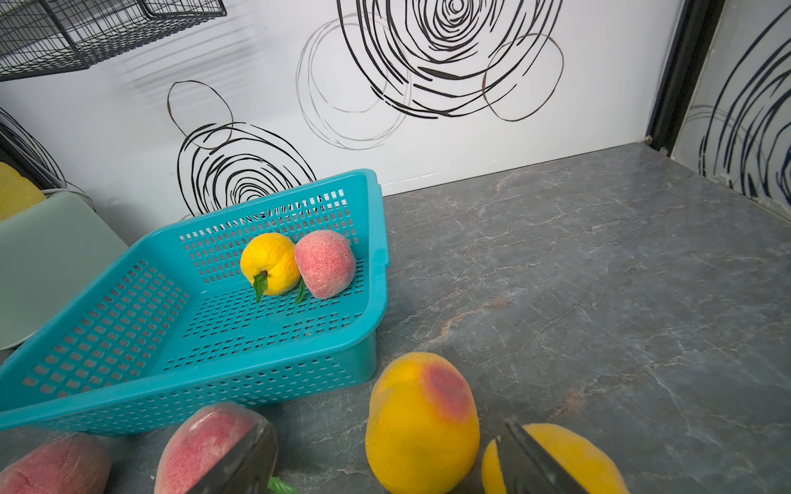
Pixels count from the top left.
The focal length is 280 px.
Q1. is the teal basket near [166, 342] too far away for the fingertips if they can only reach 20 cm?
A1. Yep

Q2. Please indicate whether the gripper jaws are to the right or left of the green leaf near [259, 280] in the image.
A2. Right

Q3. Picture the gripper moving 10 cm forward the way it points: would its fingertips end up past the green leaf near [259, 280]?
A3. Nope

